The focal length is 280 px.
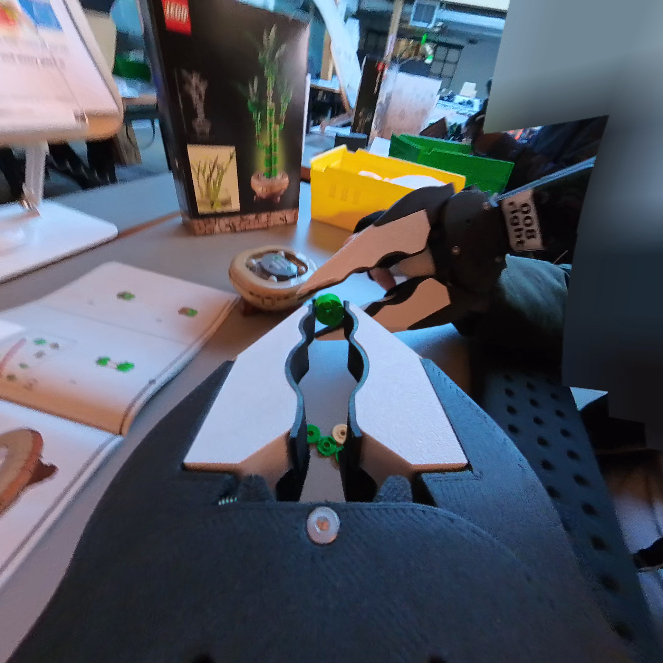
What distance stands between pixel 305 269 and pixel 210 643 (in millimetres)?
307

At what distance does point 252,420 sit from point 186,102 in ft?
1.411

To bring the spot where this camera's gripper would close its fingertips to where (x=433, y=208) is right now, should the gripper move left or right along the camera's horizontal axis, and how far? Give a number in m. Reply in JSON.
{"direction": "right", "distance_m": 0.070}

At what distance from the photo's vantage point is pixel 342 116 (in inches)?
47.73

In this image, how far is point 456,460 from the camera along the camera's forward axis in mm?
64

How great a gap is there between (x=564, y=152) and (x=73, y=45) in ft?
3.302

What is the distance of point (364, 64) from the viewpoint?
990mm

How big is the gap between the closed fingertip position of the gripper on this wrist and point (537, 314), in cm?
24.8

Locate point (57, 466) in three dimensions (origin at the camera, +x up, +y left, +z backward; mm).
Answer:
(-88, 179, -182)

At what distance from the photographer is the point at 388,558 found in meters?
0.046

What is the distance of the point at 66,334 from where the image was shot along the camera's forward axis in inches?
9.97

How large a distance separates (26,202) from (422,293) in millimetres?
535

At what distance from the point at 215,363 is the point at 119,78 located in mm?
2482

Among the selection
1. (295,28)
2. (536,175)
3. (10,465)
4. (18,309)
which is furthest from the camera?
(536,175)

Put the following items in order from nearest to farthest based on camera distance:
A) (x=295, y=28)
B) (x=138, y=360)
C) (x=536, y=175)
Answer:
(x=138, y=360), (x=295, y=28), (x=536, y=175)

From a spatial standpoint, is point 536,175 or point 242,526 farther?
point 536,175

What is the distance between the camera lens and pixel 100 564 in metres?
0.049

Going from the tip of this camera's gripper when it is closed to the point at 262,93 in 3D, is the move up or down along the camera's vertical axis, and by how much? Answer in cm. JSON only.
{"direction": "up", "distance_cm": 30.8}

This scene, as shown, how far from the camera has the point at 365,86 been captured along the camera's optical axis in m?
1.034

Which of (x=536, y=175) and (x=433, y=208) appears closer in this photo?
(x=433, y=208)

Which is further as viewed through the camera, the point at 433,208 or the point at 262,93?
the point at 262,93

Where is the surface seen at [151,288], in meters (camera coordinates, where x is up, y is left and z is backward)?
(0.051, 0.215, -0.332)

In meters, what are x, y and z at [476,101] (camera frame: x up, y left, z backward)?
(3.006, -1.893, -3.627)

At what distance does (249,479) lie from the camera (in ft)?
0.199

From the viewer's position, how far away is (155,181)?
1.889ft

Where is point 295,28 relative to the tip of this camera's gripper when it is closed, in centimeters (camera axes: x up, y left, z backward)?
(37.5, 4.6, -20.5)

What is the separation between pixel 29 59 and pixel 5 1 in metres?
0.042
